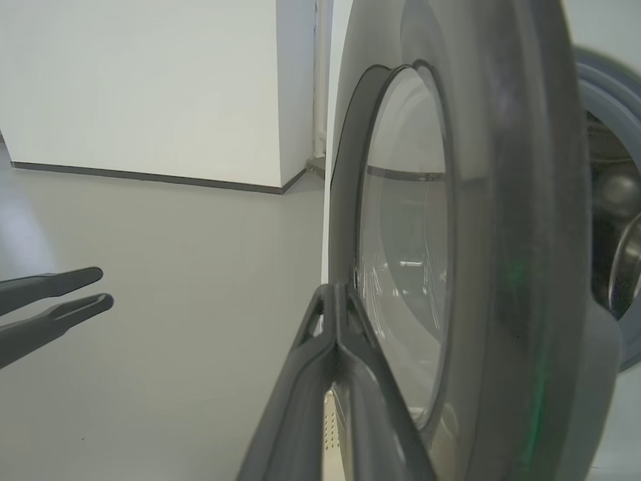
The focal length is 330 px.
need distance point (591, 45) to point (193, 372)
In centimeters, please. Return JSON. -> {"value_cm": 77.9}
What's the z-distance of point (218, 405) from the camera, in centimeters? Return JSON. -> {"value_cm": 63.3}
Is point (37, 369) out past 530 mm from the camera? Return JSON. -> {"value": true}
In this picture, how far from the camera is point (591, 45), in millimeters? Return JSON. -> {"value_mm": 215}
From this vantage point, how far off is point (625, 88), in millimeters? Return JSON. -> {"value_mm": 204}
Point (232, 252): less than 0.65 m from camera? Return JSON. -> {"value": false}
